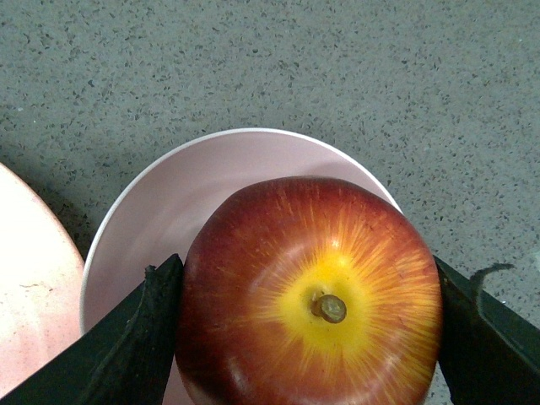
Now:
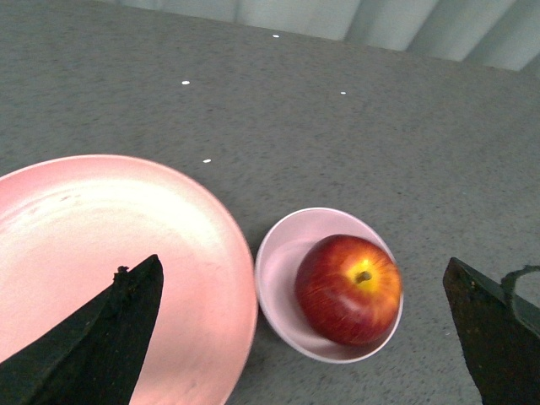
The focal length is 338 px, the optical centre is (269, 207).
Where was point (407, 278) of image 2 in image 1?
[428, 220]
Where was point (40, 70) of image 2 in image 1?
out of view
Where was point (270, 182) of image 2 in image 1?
[151, 86]
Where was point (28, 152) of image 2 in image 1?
out of view
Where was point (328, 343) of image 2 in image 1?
out of view
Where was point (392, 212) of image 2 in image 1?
[393, 101]
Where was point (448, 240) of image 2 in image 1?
[493, 134]
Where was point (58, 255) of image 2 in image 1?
out of view
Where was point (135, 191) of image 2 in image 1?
out of view
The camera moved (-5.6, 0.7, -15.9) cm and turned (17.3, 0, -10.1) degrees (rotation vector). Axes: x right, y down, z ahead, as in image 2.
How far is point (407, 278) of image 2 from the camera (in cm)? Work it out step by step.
In image 1: (428, 220)
Lens distortion: small
Without the rotation = (428, 220) rotated by (-17.3, 0, 10.1) degrees = (425, 357)
Parallax in y = 357 - 278 = 79 px
Pixels from centre = 357 - 207 = 150 px
Depth = (focal length * move down - pixels from centre * move ahead) / parallax = (338 * 0.7 - 150 * (-15.9)) / 79 = (236.6 - (-2385)) / 79 = 2621.6 / 79 = 33.2 cm
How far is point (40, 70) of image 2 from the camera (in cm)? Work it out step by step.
In image 1: out of view, so can't triangulate
Depth ≈ 34.3 cm
